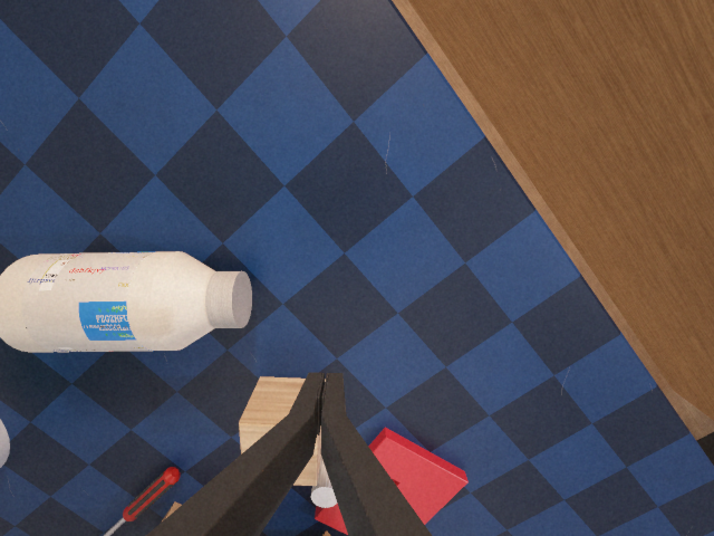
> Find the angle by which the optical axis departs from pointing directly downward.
About 18°.
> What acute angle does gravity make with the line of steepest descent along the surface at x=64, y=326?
About 87°.
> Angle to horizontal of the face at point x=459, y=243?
About 0°.
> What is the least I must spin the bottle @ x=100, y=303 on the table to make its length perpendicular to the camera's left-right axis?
About 86°.
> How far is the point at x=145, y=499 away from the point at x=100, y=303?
About 17.9 cm.
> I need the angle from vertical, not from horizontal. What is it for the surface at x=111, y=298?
About 64°.
